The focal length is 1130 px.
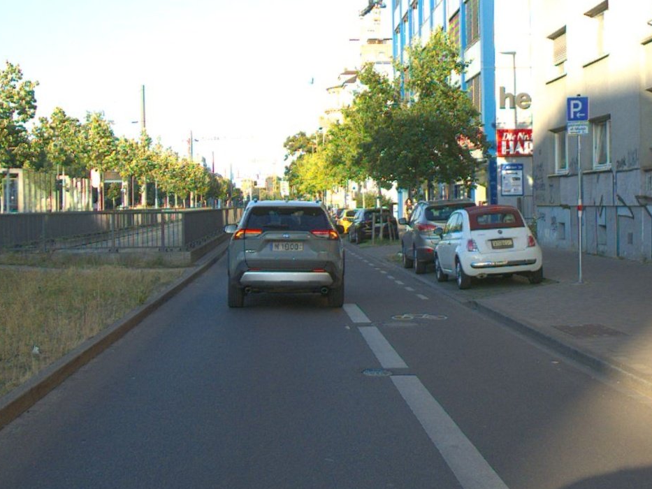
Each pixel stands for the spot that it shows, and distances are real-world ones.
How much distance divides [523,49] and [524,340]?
3233 centimetres

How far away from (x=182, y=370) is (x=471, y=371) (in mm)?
2754

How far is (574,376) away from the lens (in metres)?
10.3

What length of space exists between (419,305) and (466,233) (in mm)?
3692

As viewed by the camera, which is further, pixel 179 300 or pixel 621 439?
pixel 179 300

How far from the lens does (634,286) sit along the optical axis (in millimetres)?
18656

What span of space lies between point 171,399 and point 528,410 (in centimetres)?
289

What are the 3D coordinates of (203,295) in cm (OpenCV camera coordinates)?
(-217, 86, 2020)

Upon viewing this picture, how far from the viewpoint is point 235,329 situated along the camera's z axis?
574 inches

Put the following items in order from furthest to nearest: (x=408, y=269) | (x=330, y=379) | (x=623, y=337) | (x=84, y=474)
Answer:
1. (x=408, y=269)
2. (x=623, y=337)
3. (x=330, y=379)
4. (x=84, y=474)

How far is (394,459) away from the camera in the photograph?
7034 millimetres

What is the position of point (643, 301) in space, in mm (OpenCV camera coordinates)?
(4582, 781, 16129)

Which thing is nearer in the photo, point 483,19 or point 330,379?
point 330,379

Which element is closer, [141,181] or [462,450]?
[462,450]

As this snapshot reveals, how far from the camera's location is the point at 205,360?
11643 millimetres

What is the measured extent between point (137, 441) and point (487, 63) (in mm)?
37848

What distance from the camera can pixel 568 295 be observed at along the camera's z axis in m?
17.5

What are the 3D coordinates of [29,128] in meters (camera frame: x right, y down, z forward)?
(-10.34, -3.85, 39.72)

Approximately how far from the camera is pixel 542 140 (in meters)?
35.3

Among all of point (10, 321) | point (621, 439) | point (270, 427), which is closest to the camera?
point (621, 439)

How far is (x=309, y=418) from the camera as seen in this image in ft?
27.5

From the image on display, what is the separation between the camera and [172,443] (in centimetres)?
748

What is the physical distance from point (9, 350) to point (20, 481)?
5351 mm
